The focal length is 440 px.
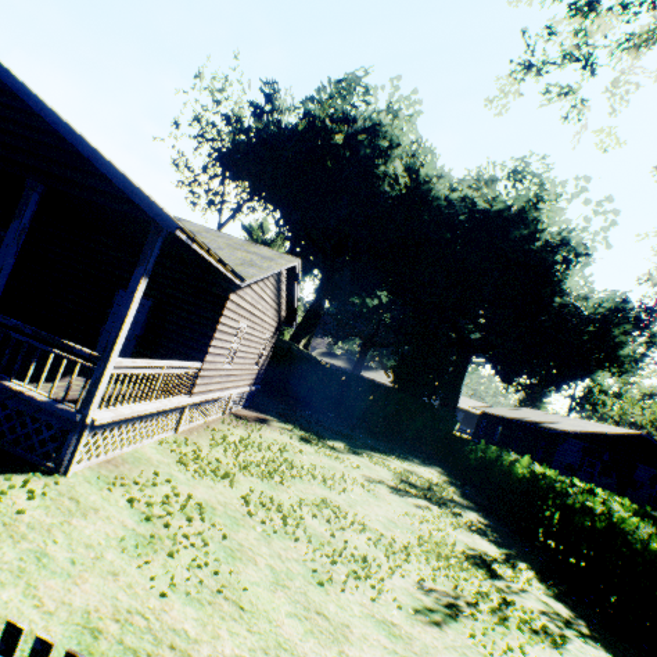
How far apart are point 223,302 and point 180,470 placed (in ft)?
15.7

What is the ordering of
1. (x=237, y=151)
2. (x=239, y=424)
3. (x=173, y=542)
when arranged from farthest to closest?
(x=237, y=151)
(x=239, y=424)
(x=173, y=542)

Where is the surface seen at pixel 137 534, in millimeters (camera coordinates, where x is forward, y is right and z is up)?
(6242, -2784, -2993)

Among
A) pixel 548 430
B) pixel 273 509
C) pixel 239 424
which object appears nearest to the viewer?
pixel 273 509

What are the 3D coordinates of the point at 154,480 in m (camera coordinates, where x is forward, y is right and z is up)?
(8.33, -3.38, -2.94)

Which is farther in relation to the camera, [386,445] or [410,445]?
[410,445]

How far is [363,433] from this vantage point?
28191 millimetres

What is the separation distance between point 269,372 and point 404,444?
10.2 m

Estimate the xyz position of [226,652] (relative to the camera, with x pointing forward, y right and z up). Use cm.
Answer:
(472, -111, -349)

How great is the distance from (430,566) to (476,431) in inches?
1869

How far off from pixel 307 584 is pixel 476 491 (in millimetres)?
17589

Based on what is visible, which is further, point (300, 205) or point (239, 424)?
point (300, 205)

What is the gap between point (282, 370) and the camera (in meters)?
29.9

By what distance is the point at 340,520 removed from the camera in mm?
10197

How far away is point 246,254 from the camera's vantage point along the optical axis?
1463 cm

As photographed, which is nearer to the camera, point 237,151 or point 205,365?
point 205,365

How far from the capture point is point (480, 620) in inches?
321

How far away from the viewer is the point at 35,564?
4.75m

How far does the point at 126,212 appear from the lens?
731 centimetres

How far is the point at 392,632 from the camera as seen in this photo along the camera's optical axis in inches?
257

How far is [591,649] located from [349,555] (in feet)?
15.9

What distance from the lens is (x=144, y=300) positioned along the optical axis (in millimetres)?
12274

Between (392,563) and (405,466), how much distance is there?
509 inches
